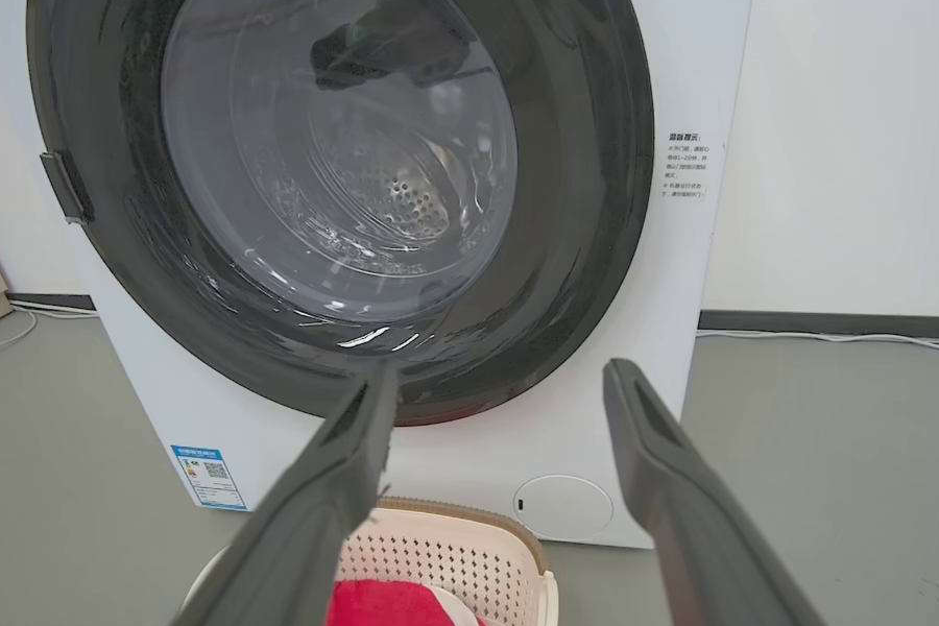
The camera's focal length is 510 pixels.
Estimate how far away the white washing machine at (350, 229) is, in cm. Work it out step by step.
Physical size ≈ 56.4 cm
Endpoints: (71, 229), (712, 229)
Size in the image = 712 − 71 = 641 px
Distance = focal length × physical size / size in the image = 510 × 56.4 / 641 = 44.9 cm
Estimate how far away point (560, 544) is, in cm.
62.0
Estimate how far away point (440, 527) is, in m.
0.518
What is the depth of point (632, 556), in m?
0.599
